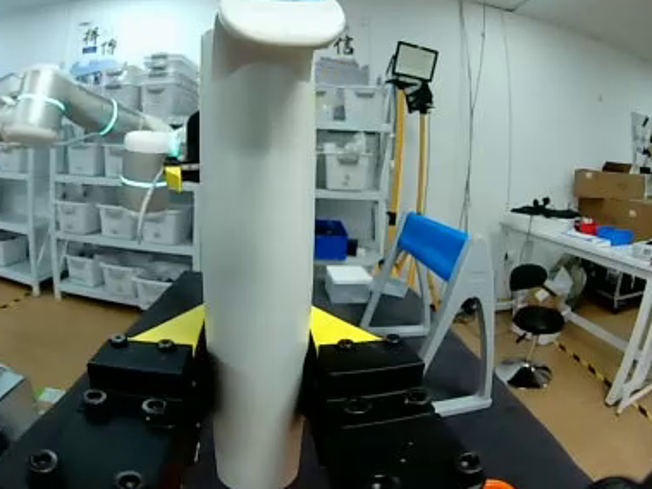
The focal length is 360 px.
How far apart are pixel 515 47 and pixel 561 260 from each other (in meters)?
2.00

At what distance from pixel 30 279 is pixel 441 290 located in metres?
3.33

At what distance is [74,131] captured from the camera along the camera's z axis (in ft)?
7.52

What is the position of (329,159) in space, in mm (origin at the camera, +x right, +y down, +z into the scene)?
(25, -501, 2115)

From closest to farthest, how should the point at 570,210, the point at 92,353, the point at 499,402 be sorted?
the point at 499,402 → the point at 92,353 → the point at 570,210

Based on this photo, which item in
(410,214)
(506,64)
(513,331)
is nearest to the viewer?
(410,214)

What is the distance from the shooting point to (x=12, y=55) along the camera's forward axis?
2.16 metres

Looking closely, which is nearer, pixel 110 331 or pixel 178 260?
pixel 110 331

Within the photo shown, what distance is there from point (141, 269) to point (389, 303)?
6.221 ft

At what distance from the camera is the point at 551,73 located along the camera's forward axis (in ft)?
8.97

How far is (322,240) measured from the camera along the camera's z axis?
2175 millimetres

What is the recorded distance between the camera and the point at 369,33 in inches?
99.01

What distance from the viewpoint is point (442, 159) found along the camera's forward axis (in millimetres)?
2764

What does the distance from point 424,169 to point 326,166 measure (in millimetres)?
694

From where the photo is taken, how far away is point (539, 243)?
292.5 cm

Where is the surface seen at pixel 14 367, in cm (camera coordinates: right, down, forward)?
(-154.1, 75.6, 130.2)

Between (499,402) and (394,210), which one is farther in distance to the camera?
(394,210)

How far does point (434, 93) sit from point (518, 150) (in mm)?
954

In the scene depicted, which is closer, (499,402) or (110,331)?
(499,402)

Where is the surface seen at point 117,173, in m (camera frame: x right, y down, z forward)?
(-1.396, -0.448, 2.127)

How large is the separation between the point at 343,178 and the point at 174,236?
1.14 meters

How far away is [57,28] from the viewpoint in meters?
2.19

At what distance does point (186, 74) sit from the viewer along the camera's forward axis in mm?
2086
